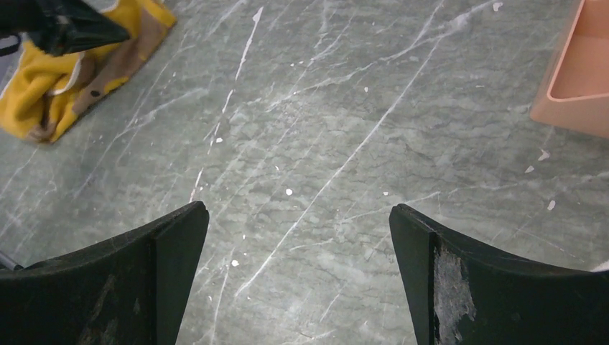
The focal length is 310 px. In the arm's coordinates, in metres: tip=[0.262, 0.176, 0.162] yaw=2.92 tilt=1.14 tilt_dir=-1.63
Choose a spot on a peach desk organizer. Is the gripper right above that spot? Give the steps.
Peach desk organizer: at (572, 100)
Spot straight below the gripper: (361, 228)
Error right in the picture ~ 0.159 m
Error up in the picture ~ 0.080 m
Picture right, in the arm's axes = (cos(yaw), sin(yaw)) = (cos(2.92), sin(2.92)) = (-0.976, 0.220)
Picture up, in the arm's axes = (-sin(yaw), cos(yaw)) = (-0.220, -0.976)
Move = error right * picture right + error up * picture up = 0.159 * (-0.976, 0.220) + 0.080 * (-0.220, -0.976) = (-0.173, -0.043) m
New position = tip + move = (0.262, 0.176) + (-0.173, -0.043) = (0.089, 0.133) m
Distance to move = sqrt((-0.173)**2 + (-0.043)**2) = 0.178 m
Lined up (within 0.02 m)? 0.178 >= 0.02, so no
